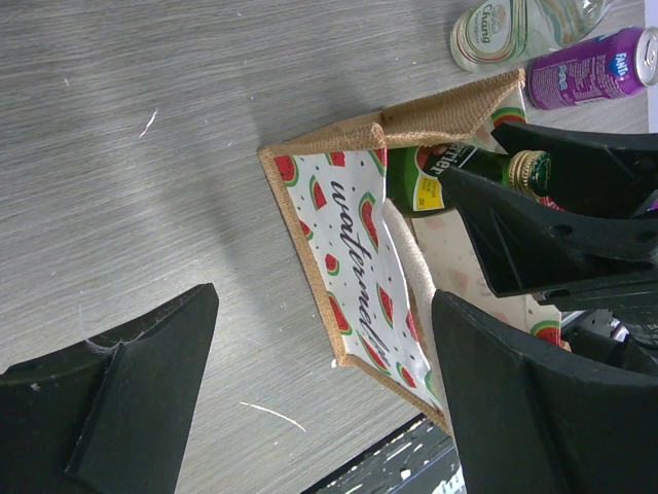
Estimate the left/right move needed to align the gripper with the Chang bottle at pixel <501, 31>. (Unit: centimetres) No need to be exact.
Maybe 15 centimetres to the right.

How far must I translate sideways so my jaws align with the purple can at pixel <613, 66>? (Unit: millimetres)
Estimate: 273 millimetres to the right.

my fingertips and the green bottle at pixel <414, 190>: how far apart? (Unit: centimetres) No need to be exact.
I'd put it at 17 centimetres.

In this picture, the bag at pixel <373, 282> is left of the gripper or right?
Going by the photo, right.

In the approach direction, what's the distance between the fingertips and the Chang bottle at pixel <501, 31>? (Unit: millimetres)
Looks like 288 millimetres.

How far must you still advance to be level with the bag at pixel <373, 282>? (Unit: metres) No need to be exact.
0.07 metres ahead.

